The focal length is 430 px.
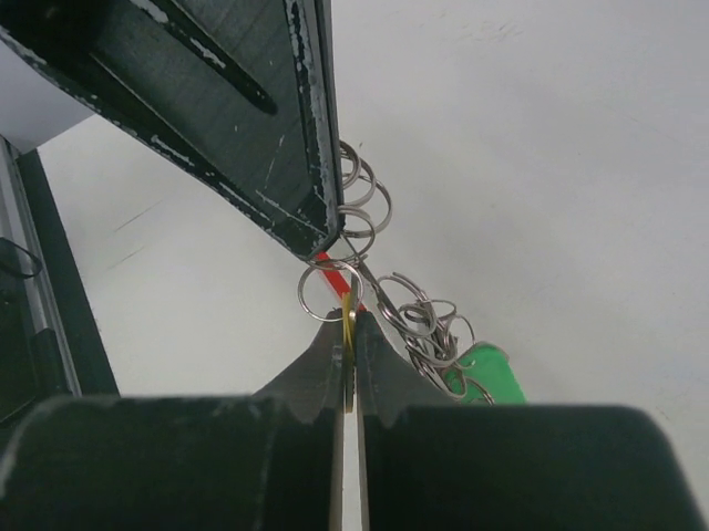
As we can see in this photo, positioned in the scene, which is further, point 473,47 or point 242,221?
point 473,47

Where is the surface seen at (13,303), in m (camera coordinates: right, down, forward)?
(-0.282, 0.027, 0.353)

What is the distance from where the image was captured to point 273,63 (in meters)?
0.09

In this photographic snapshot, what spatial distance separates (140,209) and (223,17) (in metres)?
0.37

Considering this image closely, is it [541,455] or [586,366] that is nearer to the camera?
[541,455]

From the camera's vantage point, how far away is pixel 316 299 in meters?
0.32

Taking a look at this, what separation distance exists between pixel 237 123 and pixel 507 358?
22.4cm

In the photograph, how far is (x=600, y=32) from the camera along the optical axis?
409 millimetres

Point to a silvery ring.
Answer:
(330, 290)

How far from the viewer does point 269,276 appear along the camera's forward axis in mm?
336

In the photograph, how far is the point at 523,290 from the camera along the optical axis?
285 millimetres

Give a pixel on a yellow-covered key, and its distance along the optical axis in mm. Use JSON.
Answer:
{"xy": [350, 312], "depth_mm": 134}

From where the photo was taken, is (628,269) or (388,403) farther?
(628,269)

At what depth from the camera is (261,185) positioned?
10.0cm

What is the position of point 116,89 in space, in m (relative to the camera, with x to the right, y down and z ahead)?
(-0.050, -0.038, 0.089)

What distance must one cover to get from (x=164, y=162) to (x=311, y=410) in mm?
437

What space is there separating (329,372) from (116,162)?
46.1cm

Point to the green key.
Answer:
(487, 375)

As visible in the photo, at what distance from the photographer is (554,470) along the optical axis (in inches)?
1.20

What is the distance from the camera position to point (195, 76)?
0.09 metres
